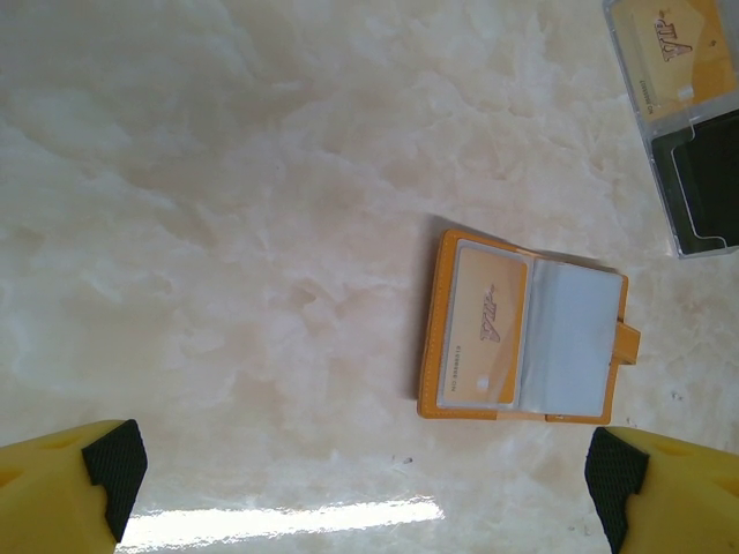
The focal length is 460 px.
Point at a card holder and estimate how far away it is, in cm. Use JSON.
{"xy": [529, 339], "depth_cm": 27.5}
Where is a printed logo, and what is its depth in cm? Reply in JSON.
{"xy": [665, 29], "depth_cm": 30.4}
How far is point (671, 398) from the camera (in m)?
0.338
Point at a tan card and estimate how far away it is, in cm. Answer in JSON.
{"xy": [483, 343], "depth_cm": 26.0}
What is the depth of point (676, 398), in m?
0.340
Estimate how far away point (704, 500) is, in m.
0.064
